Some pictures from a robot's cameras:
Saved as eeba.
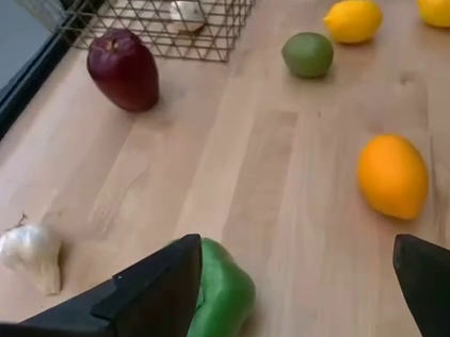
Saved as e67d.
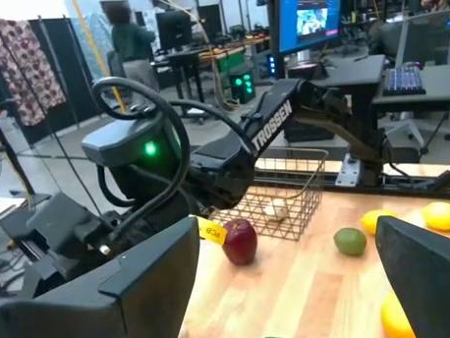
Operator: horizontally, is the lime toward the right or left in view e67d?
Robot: Right
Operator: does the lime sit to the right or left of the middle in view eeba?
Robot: Right
